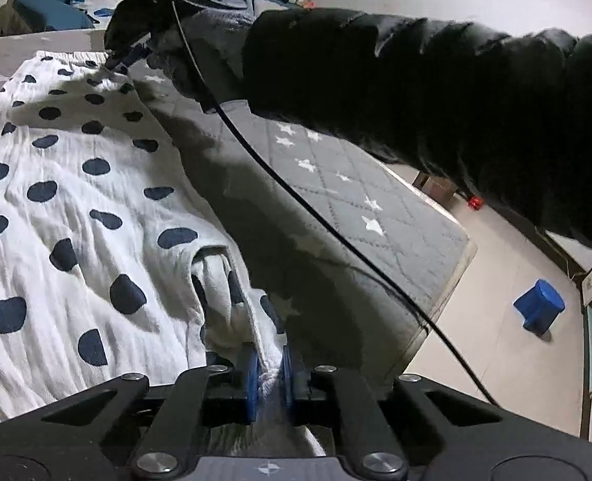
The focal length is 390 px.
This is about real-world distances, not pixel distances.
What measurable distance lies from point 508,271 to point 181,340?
2.31m

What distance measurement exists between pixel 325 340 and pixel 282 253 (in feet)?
0.23

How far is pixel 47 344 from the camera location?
0.14 metres

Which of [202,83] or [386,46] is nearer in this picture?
[386,46]

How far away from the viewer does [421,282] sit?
29.3 cm

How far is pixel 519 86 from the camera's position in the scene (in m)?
0.18

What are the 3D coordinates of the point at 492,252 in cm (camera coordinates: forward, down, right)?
(215.9, 6.3, 121.3)

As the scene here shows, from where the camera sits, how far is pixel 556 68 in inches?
6.40

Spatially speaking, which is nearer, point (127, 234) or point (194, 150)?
point (127, 234)

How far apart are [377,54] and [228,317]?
19.0 cm

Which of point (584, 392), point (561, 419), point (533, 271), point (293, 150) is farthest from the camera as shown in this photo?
point (533, 271)

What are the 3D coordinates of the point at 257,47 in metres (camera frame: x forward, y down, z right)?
(0.276, -0.152, -0.028)

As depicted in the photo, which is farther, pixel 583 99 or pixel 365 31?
pixel 365 31

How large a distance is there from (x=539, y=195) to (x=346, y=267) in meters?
0.14

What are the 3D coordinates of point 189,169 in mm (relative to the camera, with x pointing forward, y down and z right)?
(292, -57, -83)

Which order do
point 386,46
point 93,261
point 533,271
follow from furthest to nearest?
1. point 533,271
2. point 386,46
3. point 93,261

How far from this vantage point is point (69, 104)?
0.30 m

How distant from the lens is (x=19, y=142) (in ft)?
0.76

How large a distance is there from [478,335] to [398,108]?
58.88 inches

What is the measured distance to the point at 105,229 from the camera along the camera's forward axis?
0.658 feet

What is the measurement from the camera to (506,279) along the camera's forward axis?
6.447 feet

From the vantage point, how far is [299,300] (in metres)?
0.23
